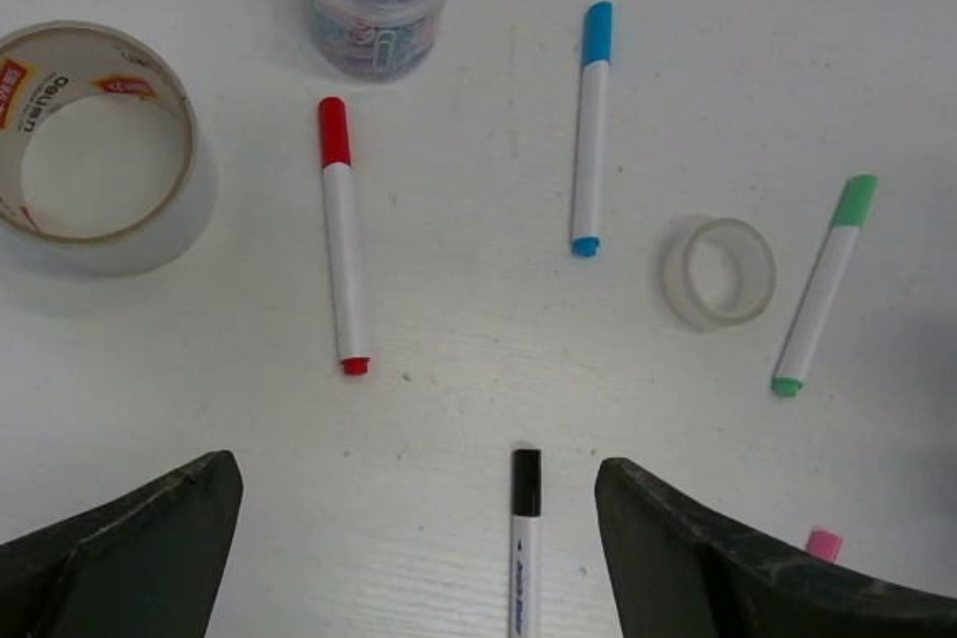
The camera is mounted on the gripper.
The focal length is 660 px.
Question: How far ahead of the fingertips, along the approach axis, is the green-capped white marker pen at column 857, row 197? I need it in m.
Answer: 0.209 metres

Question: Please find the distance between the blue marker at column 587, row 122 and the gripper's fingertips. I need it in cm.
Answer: 23.1 centimetres

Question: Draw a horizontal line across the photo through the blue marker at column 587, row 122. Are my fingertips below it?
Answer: yes

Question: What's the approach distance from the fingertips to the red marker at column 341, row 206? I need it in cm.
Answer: 16.5 centimetres

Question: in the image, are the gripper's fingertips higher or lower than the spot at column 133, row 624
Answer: higher

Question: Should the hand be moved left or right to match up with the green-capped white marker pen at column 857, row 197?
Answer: right

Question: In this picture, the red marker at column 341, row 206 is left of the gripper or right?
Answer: left

